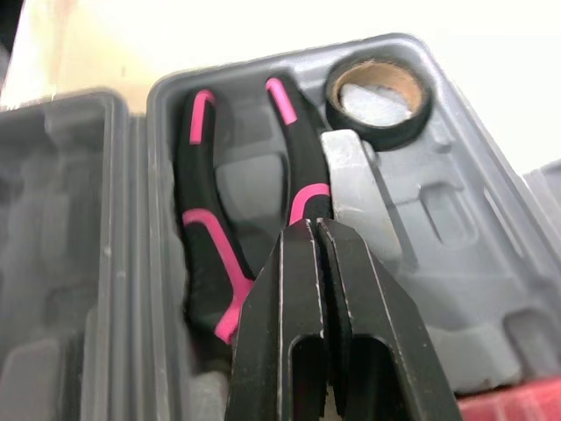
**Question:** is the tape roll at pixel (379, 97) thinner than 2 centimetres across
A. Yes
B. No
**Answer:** B.

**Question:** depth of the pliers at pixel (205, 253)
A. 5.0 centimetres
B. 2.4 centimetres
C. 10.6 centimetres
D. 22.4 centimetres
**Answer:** C.

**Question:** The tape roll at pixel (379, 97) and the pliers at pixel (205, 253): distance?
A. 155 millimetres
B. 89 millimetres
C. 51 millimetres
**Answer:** B.

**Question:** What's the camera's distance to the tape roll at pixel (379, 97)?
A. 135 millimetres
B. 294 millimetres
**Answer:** A.

